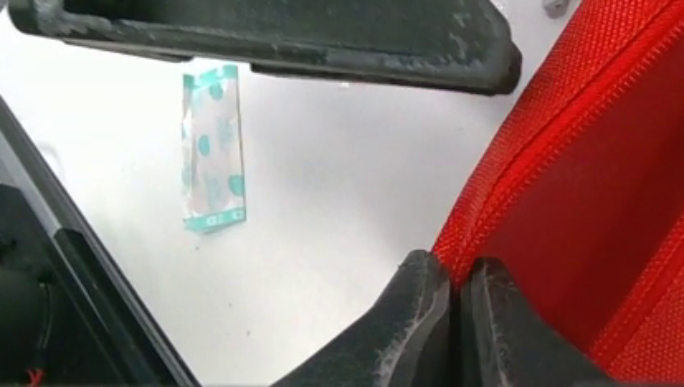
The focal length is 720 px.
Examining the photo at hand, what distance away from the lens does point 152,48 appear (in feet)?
0.450

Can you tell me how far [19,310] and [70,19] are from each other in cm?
29.3

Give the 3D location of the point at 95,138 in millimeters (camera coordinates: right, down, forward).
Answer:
(-140, -32, 445)

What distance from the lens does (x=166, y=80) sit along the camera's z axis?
1.384ft

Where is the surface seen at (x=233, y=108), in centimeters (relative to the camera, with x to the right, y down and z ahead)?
(-5.3, -4.4, 38.2)

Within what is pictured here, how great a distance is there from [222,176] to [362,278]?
105 millimetres

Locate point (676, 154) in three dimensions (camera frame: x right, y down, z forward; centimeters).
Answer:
(6.9, -0.8, 13.7)

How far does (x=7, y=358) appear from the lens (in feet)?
1.257

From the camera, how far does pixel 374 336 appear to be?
0.099 m

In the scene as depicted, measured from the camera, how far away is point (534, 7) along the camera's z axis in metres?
0.291

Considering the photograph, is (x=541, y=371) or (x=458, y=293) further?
(x=458, y=293)

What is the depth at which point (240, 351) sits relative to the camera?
0.337 metres

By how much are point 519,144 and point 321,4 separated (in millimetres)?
45

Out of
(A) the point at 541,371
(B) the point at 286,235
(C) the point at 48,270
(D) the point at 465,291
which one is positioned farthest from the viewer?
(C) the point at 48,270

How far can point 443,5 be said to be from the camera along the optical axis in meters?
0.130

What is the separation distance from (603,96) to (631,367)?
0.054 metres

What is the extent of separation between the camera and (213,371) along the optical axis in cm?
34.4

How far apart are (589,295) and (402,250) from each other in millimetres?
163

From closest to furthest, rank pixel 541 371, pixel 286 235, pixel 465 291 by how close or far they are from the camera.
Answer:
1. pixel 541 371
2. pixel 465 291
3. pixel 286 235

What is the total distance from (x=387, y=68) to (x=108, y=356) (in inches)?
11.33

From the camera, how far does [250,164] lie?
36.5cm

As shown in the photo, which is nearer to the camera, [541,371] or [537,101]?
[541,371]
